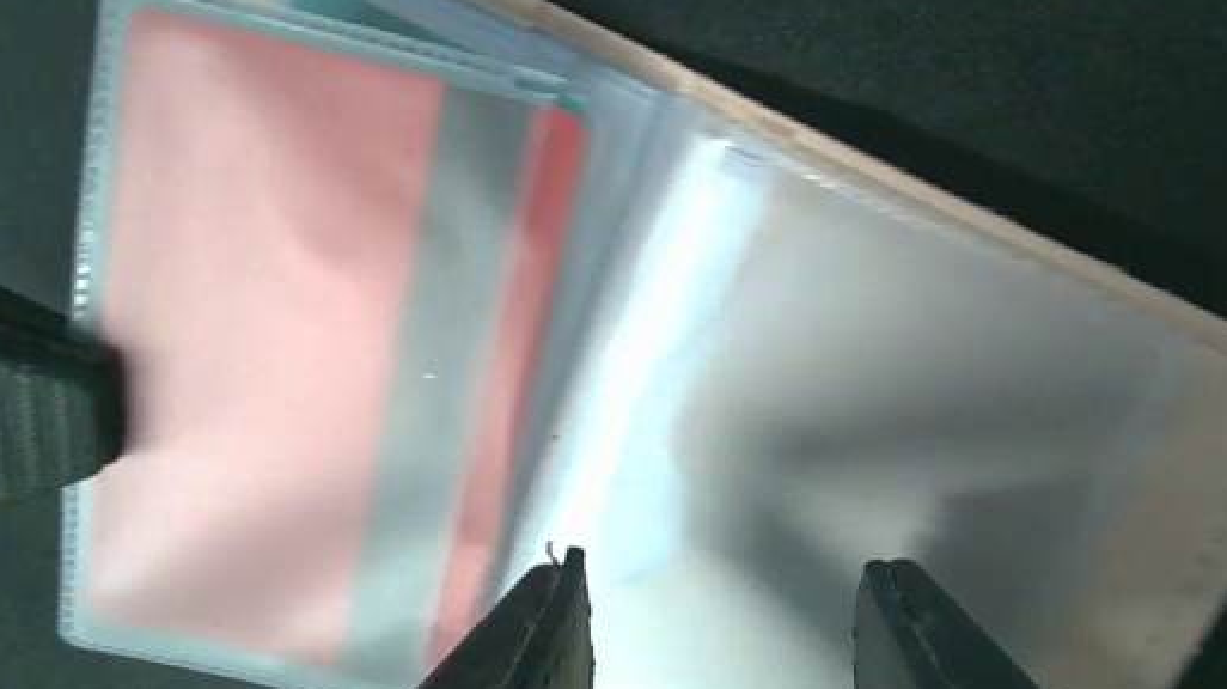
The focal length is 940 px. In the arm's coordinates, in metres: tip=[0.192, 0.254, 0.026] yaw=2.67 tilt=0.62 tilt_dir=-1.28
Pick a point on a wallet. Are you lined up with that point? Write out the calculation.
Wallet: at (804, 367)
Spot straight below the gripper: (776, 571)
Gap right in the picture ≈ 0.005 m
Gap up in the picture ≈ 0.024 m
Picture right, in the arm's axes = (cos(yaw), sin(yaw)) = (cos(2.67), sin(2.67)) = (-0.891, 0.454)
Picture up, in the arm's axes = (-sin(yaw), cos(yaw)) = (-0.454, -0.891)
Move = gap right * picture right + gap up * picture up = 0.005 * (-0.891, 0.454) + 0.024 * (-0.454, -0.891) = (-0.015, -0.019) m
New position = tip + move = (0.192, 0.254) + (-0.015, -0.019) = (0.177, 0.235) m
Distance to move = sqrt((-0.015)^2 + (-0.019)^2) = 0.024 m
Lined up (within 0.02 m)? 0.024 >= 0.02, so no
